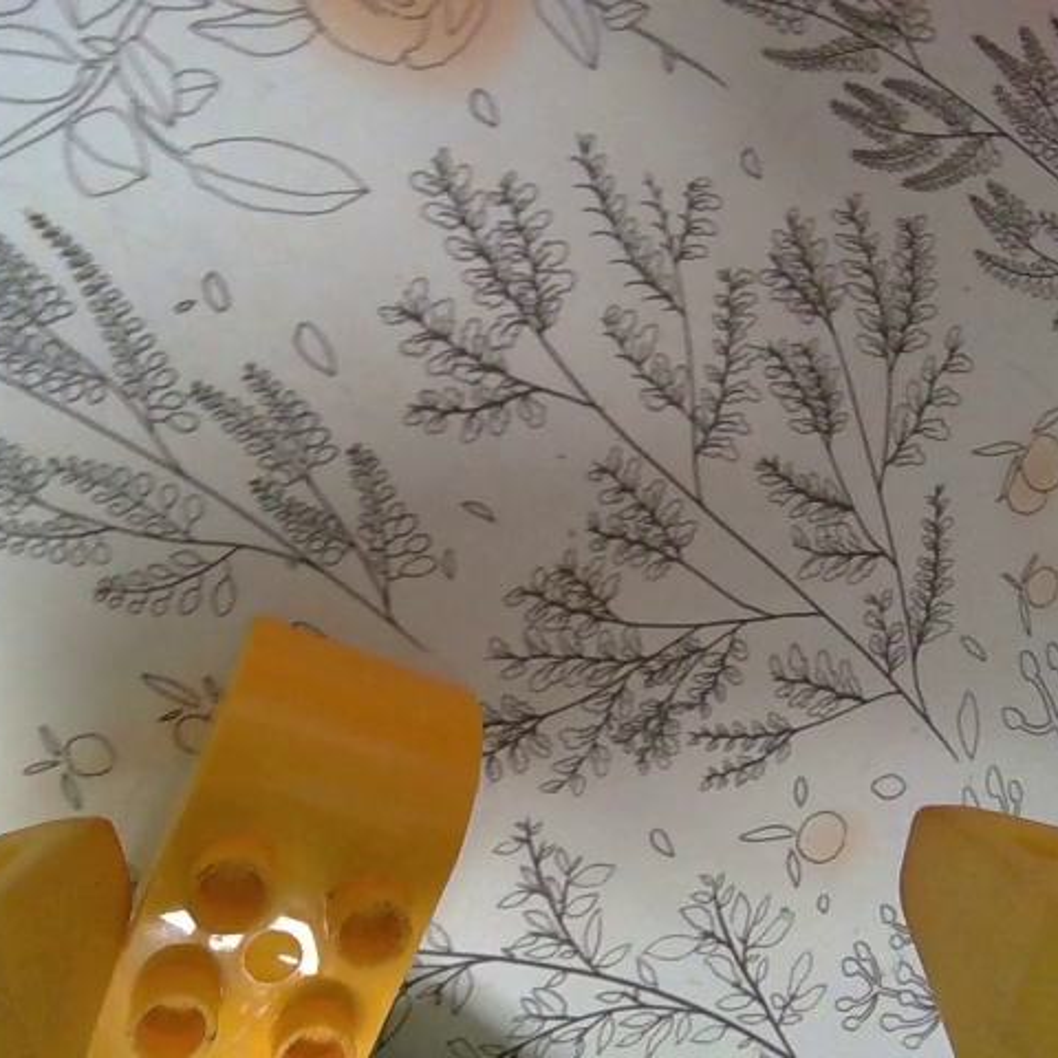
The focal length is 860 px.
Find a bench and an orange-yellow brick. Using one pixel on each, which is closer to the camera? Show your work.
Bench: pixel (677, 331), depth ≈ 11.8 cm
Orange-yellow brick: pixel (314, 860), depth ≈ 9.6 cm
Compare the depths: 9.6 < 11.8
Closer: orange-yellow brick
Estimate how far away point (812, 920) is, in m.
0.139
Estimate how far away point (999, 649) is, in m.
0.140
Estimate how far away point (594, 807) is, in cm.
12.6
